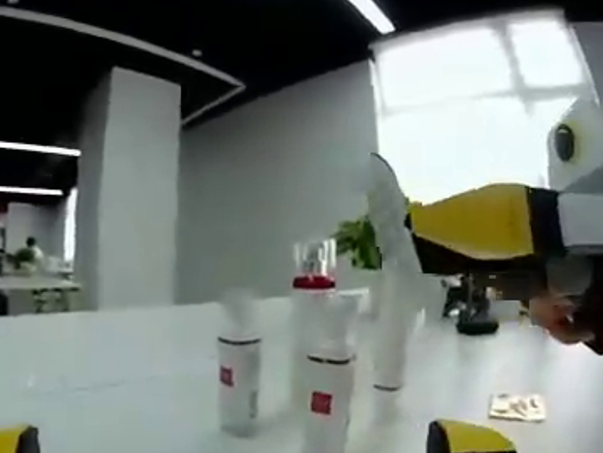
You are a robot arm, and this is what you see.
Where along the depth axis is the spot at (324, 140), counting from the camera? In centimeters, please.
Seen from the camera, the spot at (324, 140) lies at a depth of 281.3 centimeters.

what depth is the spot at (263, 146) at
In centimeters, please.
The camera sees the spot at (263, 146) at a depth of 319.0 centimeters.

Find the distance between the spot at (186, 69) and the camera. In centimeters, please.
From the viewpoint of this photo, the spot at (186, 69) is 283.3 centimeters away.

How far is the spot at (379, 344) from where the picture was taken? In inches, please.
From the viewpoint of this photo, the spot at (379, 344) is 12.3 inches away.

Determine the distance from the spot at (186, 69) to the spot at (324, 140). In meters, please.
In the real scene, the spot at (186, 69) and the spot at (324, 140) are separated by 1.357 meters, point to point.

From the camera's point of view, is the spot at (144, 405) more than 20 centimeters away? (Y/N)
Y

